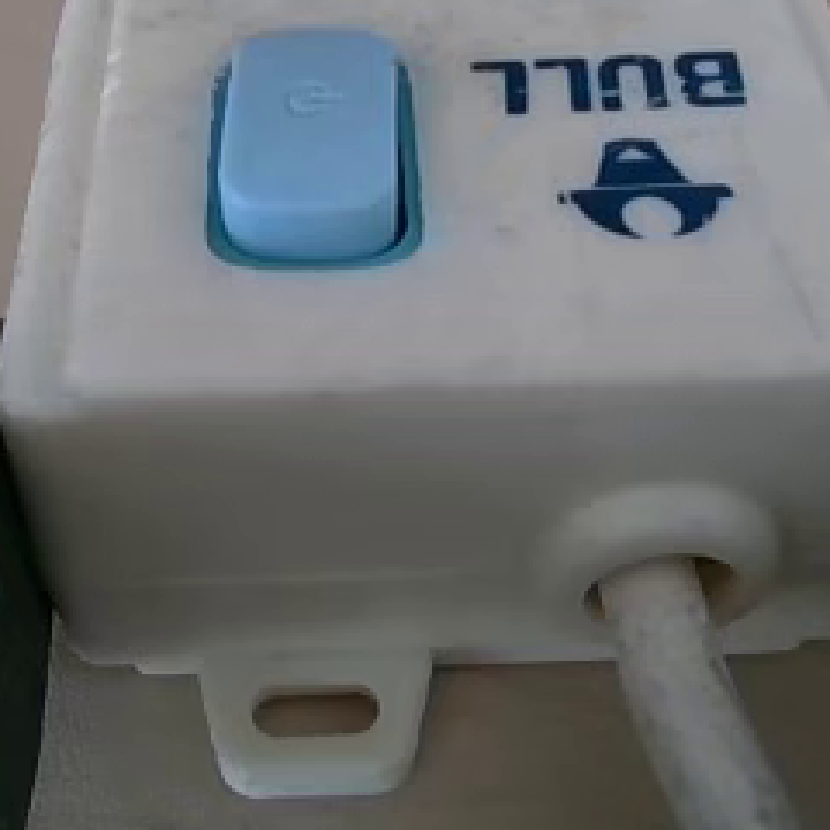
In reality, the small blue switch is 0.011 meters wide.
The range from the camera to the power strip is 0.081 meters.
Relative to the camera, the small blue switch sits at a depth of 0.085 meters.
